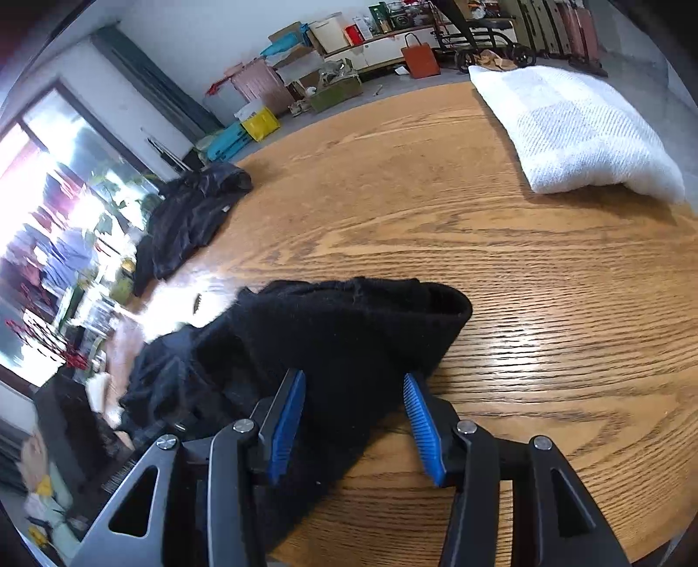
The distance from the camera to pixel <263, 146> is 176 cm.
Of pixel <475, 300> and pixel <143, 279>, the lower depth value goes to pixel <475, 300>.
The depth of pixel <267, 206> is 37 cm.
